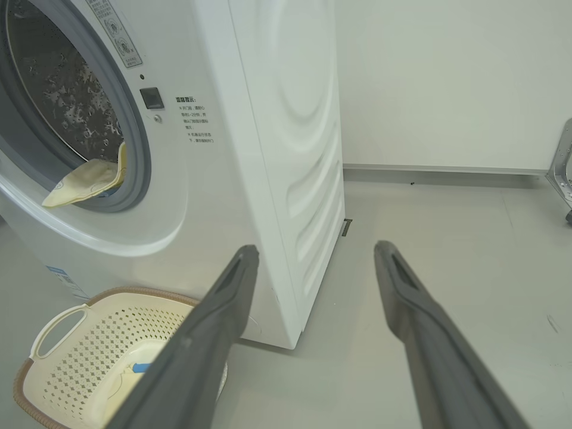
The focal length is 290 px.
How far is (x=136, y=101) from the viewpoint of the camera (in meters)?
0.347

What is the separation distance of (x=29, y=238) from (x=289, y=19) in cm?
65.5

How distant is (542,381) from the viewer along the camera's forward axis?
1.445 ft

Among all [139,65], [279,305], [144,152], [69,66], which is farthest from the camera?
[69,66]

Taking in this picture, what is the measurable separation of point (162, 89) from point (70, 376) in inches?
20.88

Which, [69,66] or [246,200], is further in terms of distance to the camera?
[69,66]

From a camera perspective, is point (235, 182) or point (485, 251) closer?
point (235, 182)

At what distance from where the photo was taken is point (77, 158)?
0.581 m

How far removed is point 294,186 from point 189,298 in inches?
10.69

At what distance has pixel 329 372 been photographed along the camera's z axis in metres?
0.517

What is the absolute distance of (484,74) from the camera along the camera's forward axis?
2.426 ft

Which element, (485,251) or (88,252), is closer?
(88,252)

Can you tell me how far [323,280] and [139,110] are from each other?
0.506 metres

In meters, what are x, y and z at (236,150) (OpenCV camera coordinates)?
(-0.051, -0.068, 0.319)

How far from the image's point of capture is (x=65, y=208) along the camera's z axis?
551 millimetres

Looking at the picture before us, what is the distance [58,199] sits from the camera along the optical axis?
490 mm

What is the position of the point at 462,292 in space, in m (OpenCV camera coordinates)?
(0.388, 0.173, 0.606)

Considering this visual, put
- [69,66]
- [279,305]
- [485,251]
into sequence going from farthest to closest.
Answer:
[485,251] → [69,66] → [279,305]

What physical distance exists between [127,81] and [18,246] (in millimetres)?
1027

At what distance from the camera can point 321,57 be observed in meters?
0.509

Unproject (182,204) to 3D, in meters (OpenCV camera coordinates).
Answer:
(-0.135, -0.014, 0.406)

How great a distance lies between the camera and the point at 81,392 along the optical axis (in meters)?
0.549

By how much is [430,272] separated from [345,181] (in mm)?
470
